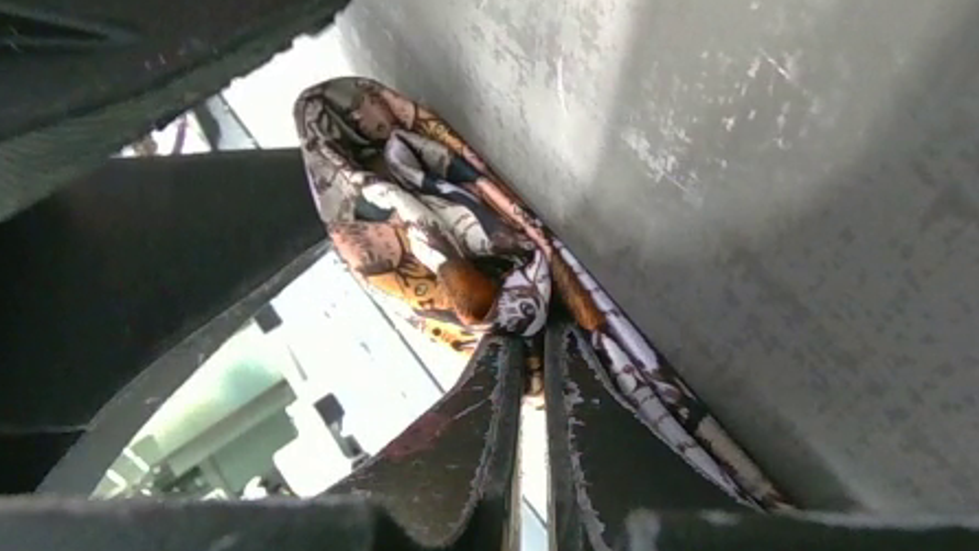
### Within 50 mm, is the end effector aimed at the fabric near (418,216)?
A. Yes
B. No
A.

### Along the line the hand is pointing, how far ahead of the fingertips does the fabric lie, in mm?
10 mm

